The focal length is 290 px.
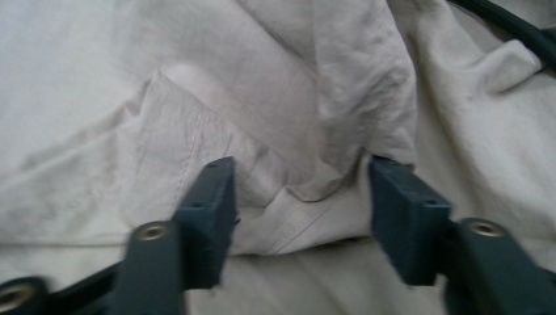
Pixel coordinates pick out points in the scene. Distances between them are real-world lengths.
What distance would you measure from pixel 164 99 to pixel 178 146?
0.102ft

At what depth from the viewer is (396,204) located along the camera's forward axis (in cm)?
7.8

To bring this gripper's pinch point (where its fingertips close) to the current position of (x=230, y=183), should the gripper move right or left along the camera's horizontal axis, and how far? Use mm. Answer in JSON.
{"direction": "left", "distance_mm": 24}

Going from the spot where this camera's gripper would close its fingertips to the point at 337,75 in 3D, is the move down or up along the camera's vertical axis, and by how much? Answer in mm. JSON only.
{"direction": "up", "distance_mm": 32}

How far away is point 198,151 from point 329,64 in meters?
0.077

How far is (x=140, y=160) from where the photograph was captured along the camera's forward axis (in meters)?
0.144

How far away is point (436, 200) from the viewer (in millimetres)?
70

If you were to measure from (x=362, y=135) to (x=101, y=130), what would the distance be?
145 mm

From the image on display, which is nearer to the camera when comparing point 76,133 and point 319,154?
point 319,154

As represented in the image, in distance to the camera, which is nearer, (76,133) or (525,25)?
(525,25)

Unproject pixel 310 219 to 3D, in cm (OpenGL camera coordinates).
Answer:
(1.3, -2.5, -11.3)

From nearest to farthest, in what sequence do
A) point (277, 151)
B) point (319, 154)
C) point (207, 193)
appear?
point (207, 193) → point (319, 154) → point (277, 151)

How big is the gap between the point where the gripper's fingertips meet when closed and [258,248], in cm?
3.4

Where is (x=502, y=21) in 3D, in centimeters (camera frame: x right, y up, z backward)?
(11.1, 6.7, -13.9)

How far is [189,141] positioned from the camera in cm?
14.1

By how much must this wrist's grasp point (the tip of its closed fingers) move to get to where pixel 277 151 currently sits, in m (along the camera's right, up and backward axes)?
(-0.009, 0.009, -0.025)

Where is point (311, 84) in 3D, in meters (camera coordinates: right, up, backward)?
(0.016, 0.035, -0.138)

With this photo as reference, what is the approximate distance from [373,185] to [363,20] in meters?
0.052

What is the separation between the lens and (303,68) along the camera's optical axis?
141mm

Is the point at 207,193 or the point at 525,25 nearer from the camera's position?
the point at 207,193

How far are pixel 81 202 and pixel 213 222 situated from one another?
0.123 meters

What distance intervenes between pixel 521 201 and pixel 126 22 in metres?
0.212

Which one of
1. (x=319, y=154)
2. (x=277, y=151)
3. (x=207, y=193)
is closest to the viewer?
(x=207, y=193)

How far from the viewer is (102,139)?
161mm

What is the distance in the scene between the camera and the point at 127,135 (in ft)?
0.507

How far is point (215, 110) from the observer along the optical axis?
14.6cm

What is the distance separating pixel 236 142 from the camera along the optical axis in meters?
0.137
